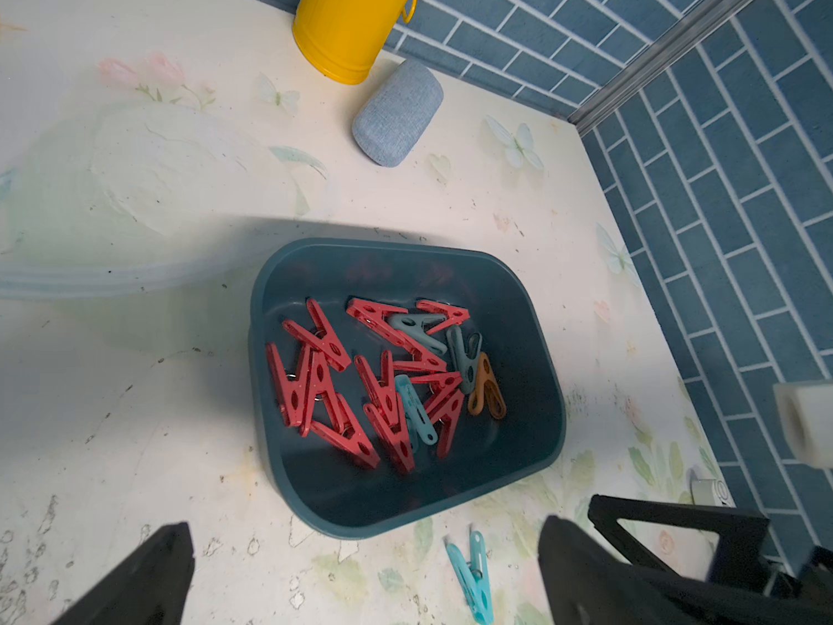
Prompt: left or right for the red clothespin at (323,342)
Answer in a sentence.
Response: Measured against the claw, the red clothespin at (323,342) lies left.

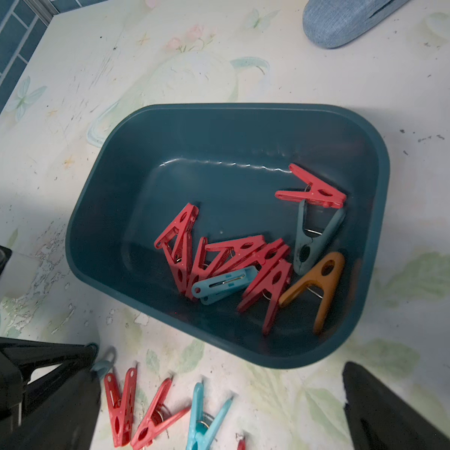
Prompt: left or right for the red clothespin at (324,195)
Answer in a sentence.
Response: Measured against the claw, the red clothespin at (324,195) lies right.

